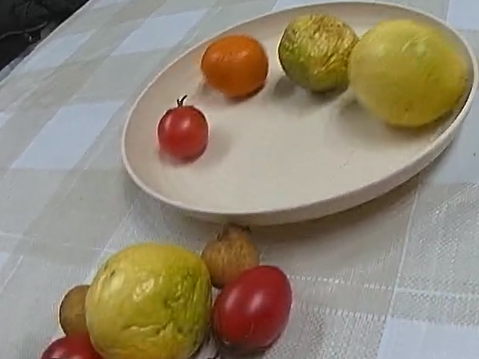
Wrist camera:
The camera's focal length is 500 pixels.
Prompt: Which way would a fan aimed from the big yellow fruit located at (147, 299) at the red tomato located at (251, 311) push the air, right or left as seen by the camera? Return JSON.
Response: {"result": "right"}

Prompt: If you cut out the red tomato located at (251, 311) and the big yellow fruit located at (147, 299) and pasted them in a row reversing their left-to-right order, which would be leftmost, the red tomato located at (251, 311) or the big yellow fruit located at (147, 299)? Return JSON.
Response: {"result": "the red tomato"}

